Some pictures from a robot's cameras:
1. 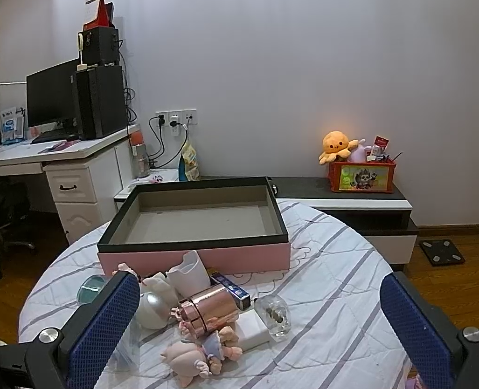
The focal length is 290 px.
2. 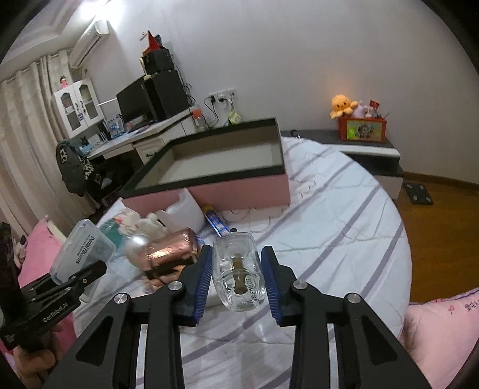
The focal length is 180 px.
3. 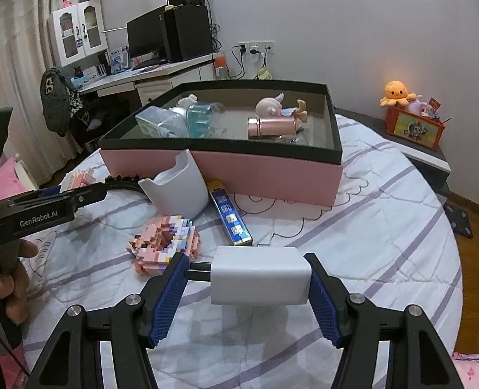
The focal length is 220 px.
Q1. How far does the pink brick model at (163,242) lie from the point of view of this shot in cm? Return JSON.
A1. {"estimate_cm": 16.3}

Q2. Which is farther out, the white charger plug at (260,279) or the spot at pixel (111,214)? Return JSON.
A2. {"estimate": "spot at pixel (111,214)"}

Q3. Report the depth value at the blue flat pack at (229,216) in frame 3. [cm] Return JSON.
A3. {"estimate_cm": 17.4}

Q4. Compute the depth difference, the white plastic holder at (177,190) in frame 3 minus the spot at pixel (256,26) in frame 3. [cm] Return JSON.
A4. {"estimate_cm": -88.0}

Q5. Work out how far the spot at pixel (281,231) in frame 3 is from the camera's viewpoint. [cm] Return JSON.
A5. {"estimate_cm": 17.8}

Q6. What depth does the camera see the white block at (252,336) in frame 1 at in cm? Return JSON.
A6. {"estimate_cm": 28.2}

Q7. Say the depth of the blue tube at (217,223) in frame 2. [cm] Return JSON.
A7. {"estimate_cm": 22.6}

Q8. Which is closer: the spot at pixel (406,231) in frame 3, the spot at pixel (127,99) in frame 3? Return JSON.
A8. {"estimate": "spot at pixel (406,231) in frame 3"}

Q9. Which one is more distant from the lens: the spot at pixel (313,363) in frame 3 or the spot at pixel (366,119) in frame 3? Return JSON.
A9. {"estimate": "spot at pixel (366,119) in frame 3"}

